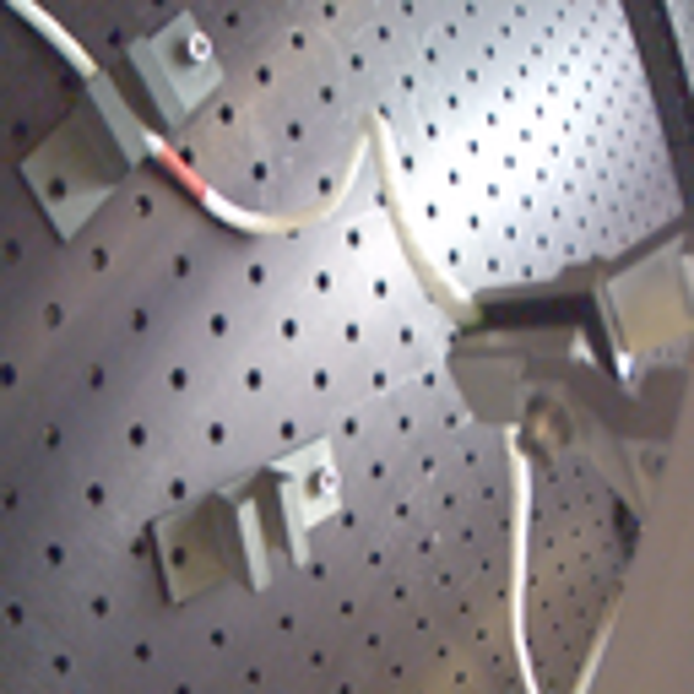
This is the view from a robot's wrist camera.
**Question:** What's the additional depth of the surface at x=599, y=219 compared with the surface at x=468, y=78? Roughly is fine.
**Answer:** The gap is 8 cm.

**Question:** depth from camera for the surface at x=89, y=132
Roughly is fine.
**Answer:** Its depth is about 20 cm.

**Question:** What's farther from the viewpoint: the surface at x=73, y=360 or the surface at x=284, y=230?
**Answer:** the surface at x=284, y=230

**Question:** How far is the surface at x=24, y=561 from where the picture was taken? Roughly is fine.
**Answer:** It's about 19 cm away.

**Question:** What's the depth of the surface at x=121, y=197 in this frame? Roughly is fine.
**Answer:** I'd say 21 cm.

